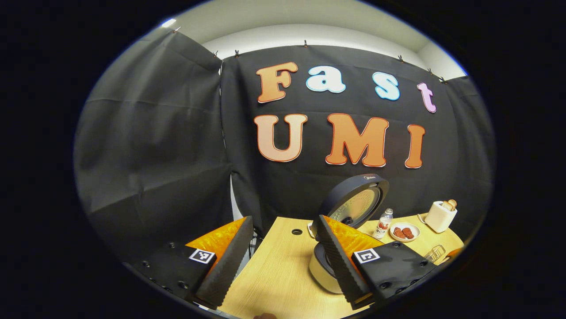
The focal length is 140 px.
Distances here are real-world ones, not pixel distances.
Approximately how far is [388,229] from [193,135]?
49.00 inches

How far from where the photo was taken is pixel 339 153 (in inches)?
29.05

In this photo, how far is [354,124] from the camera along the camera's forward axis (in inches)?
27.16

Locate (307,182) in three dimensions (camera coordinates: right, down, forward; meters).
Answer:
(0.145, 0.149, 0.837)

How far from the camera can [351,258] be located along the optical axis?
2.51 inches

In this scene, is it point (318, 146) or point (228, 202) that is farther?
point (228, 202)

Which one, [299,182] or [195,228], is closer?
[195,228]

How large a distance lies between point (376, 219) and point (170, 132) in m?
1.313

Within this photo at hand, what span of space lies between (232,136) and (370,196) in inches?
35.19

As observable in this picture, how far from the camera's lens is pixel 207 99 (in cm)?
74.9

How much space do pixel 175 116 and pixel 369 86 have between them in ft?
3.586

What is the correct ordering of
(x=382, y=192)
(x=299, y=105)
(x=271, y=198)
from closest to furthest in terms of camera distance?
(x=382, y=192) < (x=299, y=105) < (x=271, y=198)

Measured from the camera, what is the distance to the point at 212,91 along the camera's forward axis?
2.587ft

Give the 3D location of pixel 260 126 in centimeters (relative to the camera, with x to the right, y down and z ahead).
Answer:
(-14.2, -24.1, 86.3)

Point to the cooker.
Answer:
[324, 268]

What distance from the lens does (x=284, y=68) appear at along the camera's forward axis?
745 millimetres

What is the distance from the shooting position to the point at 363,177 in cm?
29.0

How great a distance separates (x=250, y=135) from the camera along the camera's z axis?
0.924m
